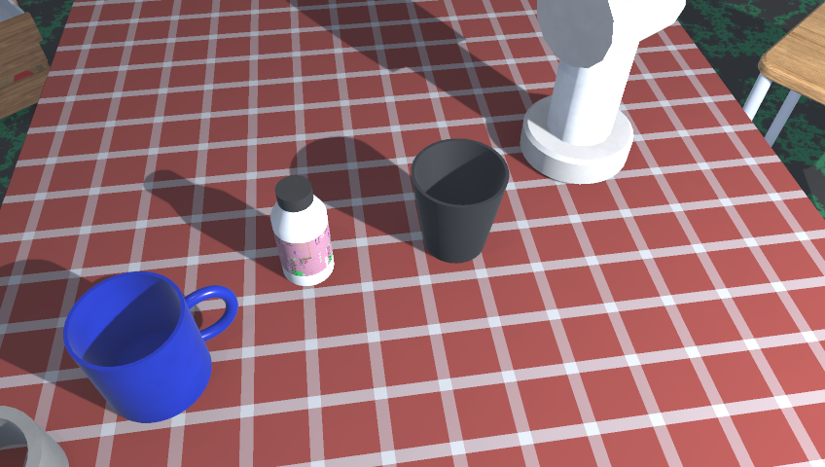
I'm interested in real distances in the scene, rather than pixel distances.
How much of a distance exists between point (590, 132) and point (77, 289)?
20.11 inches

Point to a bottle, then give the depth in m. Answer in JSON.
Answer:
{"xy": [302, 232], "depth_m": 0.539}

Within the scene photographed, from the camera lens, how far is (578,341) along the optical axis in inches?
21.98

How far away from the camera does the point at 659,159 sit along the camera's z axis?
70.5 cm

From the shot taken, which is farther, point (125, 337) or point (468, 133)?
point (468, 133)

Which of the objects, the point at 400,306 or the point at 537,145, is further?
the point at 537,145

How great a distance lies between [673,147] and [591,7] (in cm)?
24.5

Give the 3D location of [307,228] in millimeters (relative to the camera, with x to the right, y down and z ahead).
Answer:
(-87, -4, 539)

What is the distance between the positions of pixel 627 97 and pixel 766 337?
33.2 cm

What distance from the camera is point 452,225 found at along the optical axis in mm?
557

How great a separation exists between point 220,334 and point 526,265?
0.932 feet

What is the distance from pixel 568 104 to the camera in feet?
2.089

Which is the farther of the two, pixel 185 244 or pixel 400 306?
pixel 185 244

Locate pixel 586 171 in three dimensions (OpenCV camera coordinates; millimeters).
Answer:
(177, -63, 661)

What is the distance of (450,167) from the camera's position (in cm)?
60.6

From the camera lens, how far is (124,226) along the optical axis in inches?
25.20

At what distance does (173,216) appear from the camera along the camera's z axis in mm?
649

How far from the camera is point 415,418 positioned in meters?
0.512
